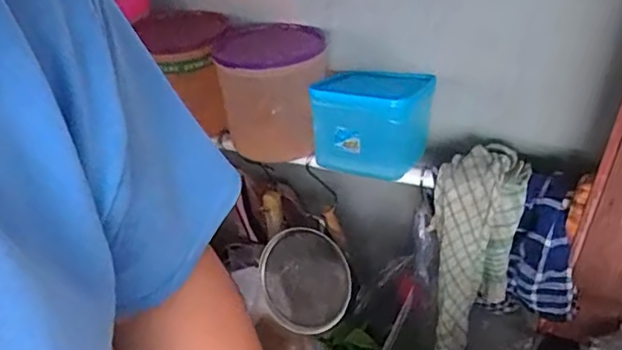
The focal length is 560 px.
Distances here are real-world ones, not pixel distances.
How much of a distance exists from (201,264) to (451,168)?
34.1 cm

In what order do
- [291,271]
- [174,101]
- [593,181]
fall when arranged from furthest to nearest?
[291,271], [593,181], [174,101]

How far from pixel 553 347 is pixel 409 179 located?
0.273 metres

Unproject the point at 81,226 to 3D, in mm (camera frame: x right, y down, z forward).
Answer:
(-107, 24, 260)

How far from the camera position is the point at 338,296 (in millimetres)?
802

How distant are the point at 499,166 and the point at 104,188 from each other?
0.481 m

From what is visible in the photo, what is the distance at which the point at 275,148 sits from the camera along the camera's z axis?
727 millimetres

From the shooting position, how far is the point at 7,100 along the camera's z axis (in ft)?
0.712

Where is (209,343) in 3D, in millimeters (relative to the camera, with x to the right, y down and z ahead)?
(-71, 118, 390)

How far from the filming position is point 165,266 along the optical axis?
368mm

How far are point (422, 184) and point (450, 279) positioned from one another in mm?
118

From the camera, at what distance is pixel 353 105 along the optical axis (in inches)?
24.54

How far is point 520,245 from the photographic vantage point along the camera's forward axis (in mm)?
626

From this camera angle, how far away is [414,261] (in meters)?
0.737

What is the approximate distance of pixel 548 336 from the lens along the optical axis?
0.700 meters

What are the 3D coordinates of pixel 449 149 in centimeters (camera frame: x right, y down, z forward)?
(17.8, -3.3, 71.7)

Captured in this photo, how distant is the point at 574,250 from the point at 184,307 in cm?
42.7

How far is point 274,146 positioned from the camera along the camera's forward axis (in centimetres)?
72.6

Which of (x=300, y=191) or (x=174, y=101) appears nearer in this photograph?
(x=174, y=101)

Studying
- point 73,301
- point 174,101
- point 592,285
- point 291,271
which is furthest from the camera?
point 291,271

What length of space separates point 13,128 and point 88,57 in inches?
2.00

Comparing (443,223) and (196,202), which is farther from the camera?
(443,223)

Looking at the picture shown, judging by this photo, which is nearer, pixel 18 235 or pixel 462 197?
pixel 18 235
